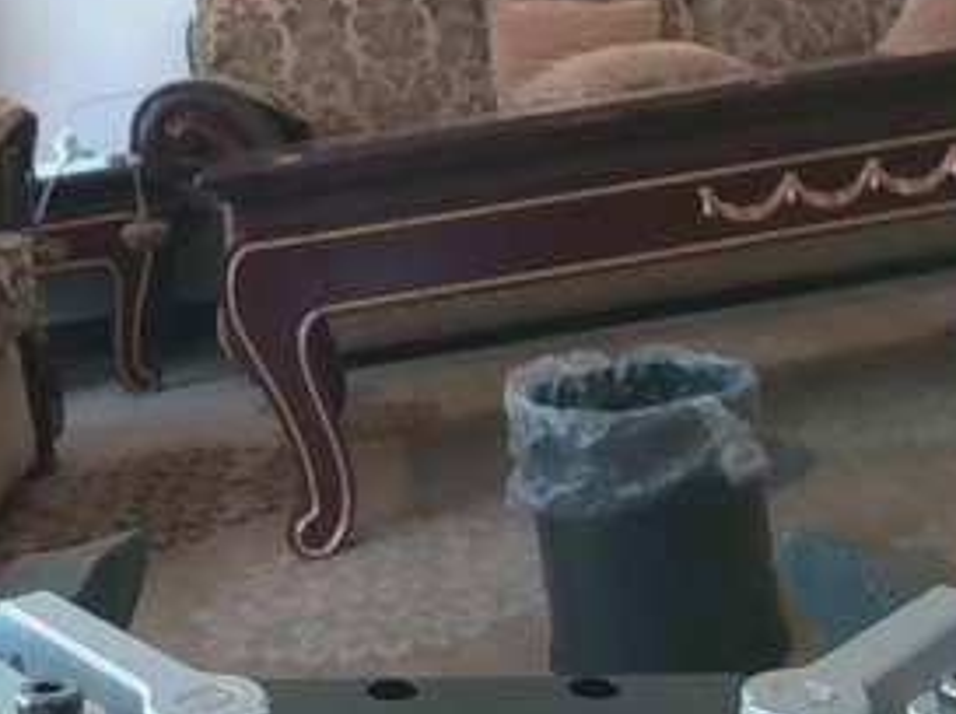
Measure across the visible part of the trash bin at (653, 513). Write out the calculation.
Physical size ~ 20.3 cm
Endpoints: (537, 527), (763, 500)
Size in the image = sqrt((763 - 537)**2 + (527 - 500)**2) = 228 px
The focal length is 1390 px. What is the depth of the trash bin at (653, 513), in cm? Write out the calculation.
Distance from the camera = focal length * physical size / size in the image = 1390 * 20.3 / 228 = 123.8 cm
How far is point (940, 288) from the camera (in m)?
2.88
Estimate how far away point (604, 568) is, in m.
1.24
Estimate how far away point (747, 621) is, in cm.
122.8
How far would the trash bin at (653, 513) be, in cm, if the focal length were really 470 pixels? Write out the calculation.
Distance from the camera = focal length * physical size / size in the image = 470 * 20.3 / 228 = 41.8 cm
